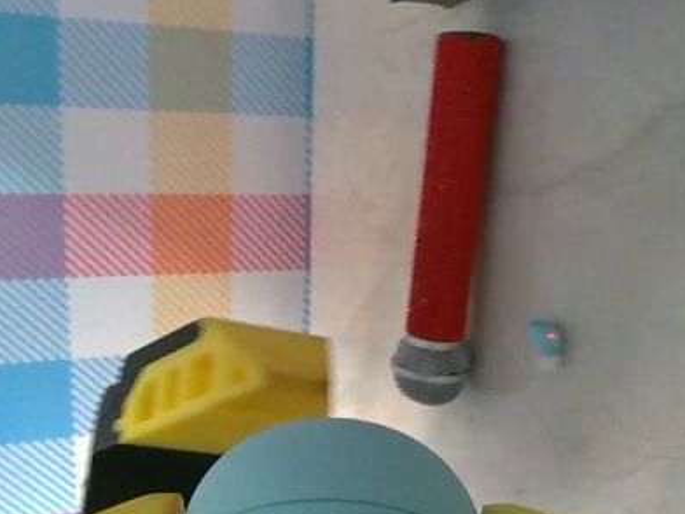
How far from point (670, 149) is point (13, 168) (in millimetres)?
605

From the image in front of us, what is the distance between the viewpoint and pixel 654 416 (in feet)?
1.03

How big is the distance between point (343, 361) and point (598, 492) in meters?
0.34

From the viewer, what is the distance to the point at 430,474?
8.1cm

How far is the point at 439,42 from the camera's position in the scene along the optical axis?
1.348 feet

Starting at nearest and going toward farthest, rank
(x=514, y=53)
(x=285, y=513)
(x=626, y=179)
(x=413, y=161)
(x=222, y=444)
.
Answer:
(x=285, y=513) → (x=222, y=444) → (x=626, y=179) → (x=514, y=53) → (x=413, y=161)

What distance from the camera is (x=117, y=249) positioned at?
72.5 cm

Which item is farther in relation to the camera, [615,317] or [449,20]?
[449,20]

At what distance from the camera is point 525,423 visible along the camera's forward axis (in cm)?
40.3

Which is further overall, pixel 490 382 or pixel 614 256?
pixel 490 382

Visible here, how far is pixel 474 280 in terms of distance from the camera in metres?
0.45

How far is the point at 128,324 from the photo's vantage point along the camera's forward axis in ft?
2.42

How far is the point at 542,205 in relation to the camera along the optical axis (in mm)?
384

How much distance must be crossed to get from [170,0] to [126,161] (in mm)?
174

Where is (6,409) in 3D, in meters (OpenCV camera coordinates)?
(-0.352, 0.160, 0.701)

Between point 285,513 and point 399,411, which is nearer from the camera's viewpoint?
point 285,513

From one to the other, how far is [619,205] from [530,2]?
134 millimetres

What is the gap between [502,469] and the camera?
1.392 feet

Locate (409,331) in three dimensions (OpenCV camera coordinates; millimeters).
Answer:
(43, 48, 442)

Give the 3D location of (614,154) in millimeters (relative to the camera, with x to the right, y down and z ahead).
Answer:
(130, -49, 334)

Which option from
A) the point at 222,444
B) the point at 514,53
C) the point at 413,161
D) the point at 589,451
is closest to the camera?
the point at 222,444

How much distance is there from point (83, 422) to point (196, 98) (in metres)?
0.37

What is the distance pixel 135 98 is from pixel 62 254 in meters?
0.18
